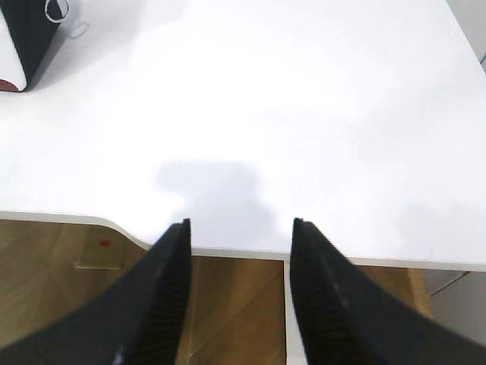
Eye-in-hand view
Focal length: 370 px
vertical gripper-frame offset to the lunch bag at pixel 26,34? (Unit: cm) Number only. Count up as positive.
+3.9
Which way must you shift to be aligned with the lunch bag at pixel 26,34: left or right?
left
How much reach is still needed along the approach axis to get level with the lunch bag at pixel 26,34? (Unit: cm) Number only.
31.1
